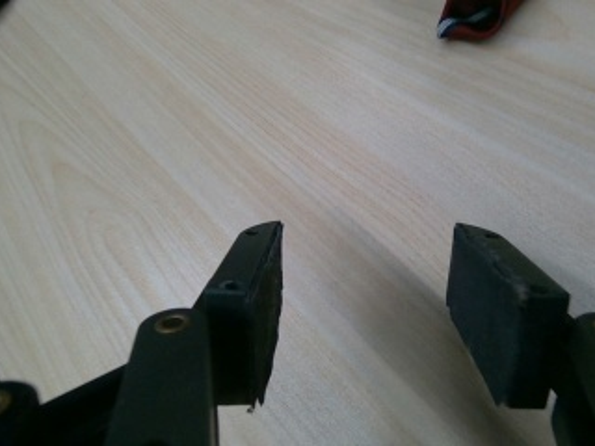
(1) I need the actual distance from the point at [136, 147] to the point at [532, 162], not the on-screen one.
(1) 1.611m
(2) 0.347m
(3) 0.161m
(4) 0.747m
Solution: 3
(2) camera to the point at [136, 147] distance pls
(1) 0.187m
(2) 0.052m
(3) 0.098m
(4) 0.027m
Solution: 1
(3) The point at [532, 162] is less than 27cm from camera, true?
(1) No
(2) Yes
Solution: 2
